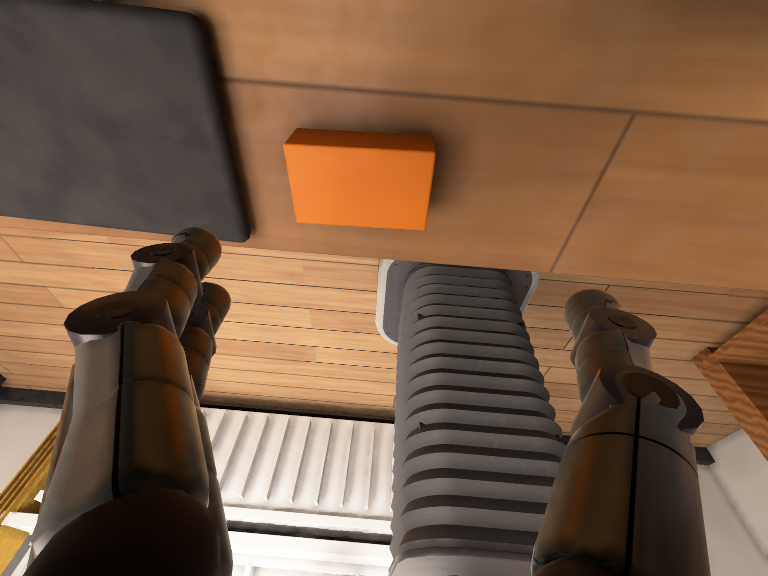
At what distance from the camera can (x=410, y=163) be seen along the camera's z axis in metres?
0.215

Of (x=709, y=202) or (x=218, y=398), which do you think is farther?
(x=218, y=398)

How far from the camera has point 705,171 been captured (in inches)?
9.43

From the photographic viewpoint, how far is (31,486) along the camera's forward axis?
160.5 centimetres

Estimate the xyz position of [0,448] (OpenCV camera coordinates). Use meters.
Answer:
(-2.298, 0.962, 1.956)

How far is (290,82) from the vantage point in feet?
0.713

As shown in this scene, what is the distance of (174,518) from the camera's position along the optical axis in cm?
3.7

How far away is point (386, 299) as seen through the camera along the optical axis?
40.71 inches

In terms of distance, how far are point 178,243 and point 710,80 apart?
30.7 centimetres

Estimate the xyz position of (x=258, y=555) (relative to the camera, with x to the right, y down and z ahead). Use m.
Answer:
(-0.625, 1.332, 1.625)

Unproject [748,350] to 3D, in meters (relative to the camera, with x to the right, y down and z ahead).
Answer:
(1.512, 0.259, 1.354)

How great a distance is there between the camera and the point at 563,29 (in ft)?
0.624

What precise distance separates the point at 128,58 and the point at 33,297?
79.01 inches

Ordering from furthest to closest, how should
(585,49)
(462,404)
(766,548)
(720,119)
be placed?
(766,548), (462,404), (720,119), (585,49)

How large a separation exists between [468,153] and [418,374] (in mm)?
524

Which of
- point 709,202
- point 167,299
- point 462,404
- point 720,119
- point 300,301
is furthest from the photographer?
point 300,301

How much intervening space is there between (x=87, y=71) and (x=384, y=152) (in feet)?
0.630

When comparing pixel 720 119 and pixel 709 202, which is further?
pixel 709 202

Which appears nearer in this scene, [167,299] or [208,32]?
[167,299]

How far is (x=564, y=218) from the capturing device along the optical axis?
27.2 cm

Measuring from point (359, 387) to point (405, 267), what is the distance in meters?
1.170

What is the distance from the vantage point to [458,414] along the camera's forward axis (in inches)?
23.25

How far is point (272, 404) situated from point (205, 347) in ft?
7.346
